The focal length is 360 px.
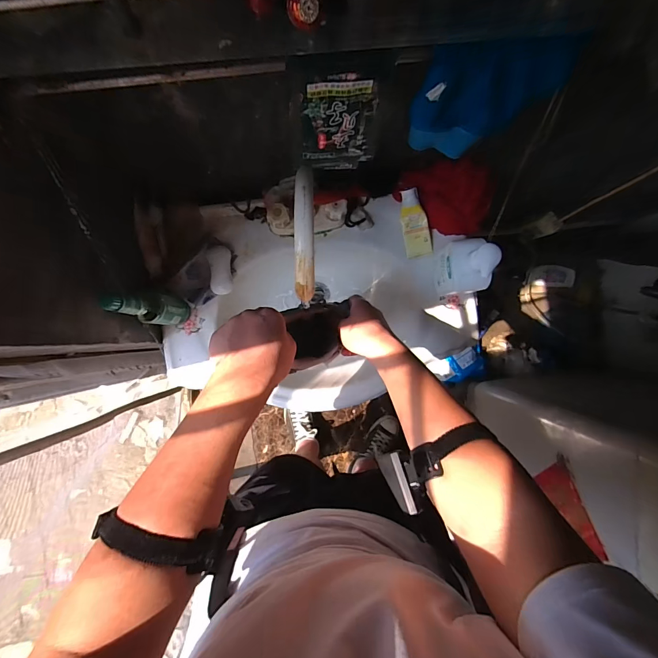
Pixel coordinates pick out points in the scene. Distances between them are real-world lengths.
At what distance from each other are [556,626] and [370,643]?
12.3cm

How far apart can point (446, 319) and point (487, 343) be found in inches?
31.01

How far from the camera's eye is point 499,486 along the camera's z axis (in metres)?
0.32

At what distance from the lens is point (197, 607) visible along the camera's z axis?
465 mm

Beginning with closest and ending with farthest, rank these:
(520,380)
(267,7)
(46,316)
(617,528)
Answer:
(267,7), (46,316), (617,528), (520,380)

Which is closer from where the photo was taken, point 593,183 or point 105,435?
point 593,183

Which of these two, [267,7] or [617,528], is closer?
[267,7]

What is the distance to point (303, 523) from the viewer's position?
48.1cm

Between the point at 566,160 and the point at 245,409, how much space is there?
2.638 ft

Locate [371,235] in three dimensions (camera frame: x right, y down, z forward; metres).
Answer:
(0.084, -0.183, 0.704)

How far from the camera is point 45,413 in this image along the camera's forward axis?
4.788 feet

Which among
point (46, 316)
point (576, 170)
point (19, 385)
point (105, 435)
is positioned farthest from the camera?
point (105, 435)

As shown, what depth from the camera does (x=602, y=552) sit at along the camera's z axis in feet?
2.29

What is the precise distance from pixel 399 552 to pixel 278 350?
0.31 m

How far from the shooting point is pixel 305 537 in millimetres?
453

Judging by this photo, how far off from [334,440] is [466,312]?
89.8cm

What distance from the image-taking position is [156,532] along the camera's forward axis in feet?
0.96

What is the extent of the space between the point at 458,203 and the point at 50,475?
1771mm

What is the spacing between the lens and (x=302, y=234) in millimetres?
414

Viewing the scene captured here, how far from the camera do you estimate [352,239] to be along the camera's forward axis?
0.72m

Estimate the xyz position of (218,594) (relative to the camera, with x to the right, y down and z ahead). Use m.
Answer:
(-0.132, 0.318, 0.429)

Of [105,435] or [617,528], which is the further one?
[105,435]

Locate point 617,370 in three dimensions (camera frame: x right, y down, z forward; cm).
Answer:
(84.3, 12.2, 104.8)
